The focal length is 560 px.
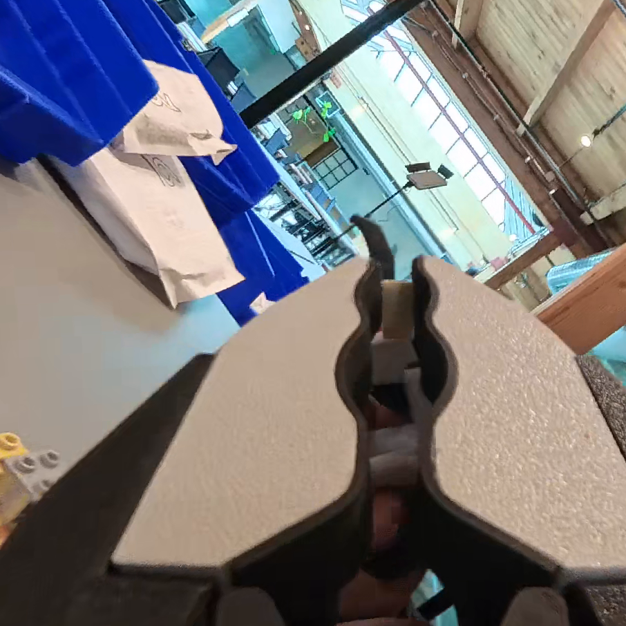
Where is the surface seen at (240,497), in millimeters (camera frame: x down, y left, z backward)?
(23, 8, -73)

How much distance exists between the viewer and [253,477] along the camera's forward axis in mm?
75

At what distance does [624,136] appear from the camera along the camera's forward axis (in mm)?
4527

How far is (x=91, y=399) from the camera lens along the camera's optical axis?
29.2 cm

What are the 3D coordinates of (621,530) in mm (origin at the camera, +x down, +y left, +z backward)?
(26, -37, -62)

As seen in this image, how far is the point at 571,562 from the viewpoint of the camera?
0.059 metres

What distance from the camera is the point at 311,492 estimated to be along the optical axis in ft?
0.235

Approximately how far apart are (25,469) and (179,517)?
0.106m

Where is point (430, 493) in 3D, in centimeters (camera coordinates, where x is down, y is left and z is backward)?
(2.3, -1.6, -7.0)

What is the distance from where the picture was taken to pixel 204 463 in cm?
7.8

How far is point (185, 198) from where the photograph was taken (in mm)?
519

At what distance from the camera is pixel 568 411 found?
79mm

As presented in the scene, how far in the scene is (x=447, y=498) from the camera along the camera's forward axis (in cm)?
6.8
